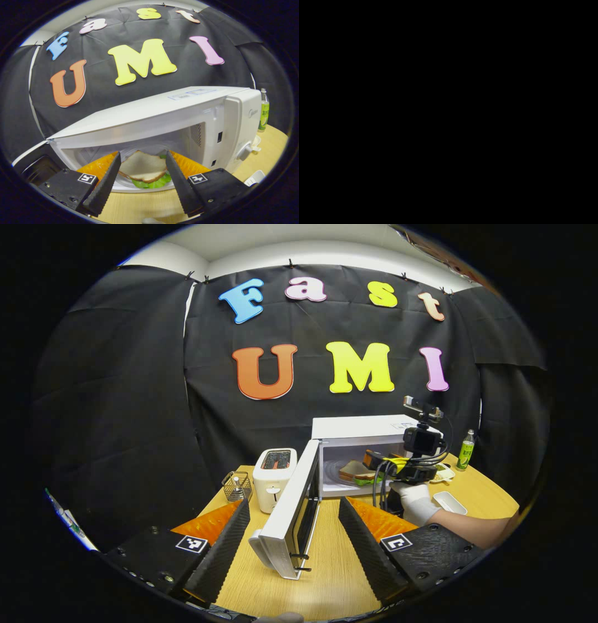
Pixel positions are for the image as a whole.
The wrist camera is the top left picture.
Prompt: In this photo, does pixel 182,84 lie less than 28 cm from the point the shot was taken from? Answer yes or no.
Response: no

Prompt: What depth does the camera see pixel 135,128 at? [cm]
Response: 11.2 cm

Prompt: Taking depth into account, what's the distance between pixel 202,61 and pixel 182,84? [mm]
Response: 244 mm

